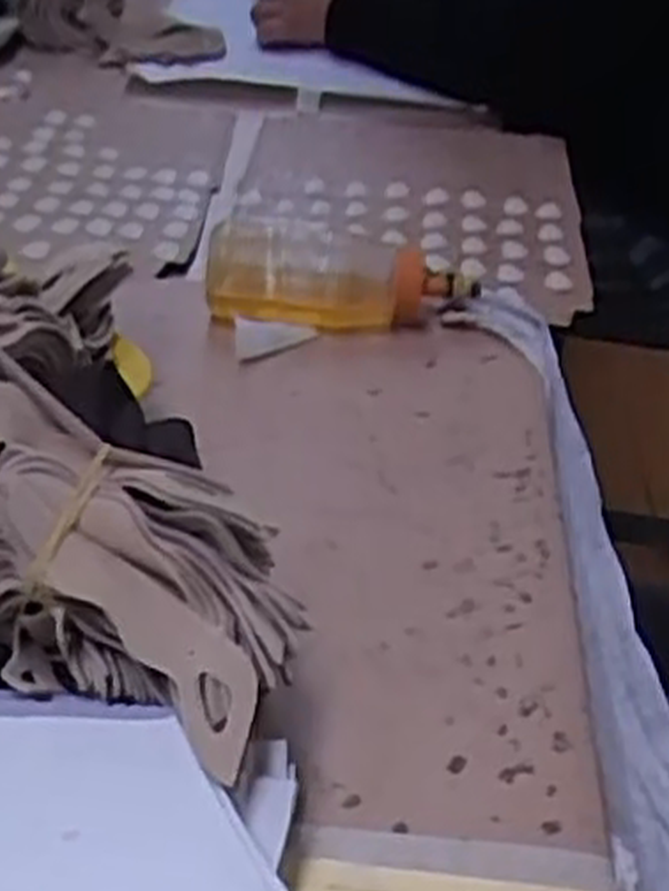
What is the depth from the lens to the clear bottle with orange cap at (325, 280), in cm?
68.4
